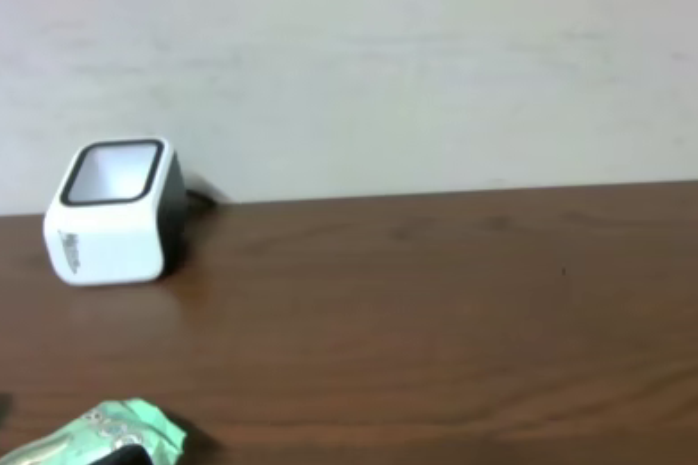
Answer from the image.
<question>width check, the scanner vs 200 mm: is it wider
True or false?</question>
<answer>False</answer>
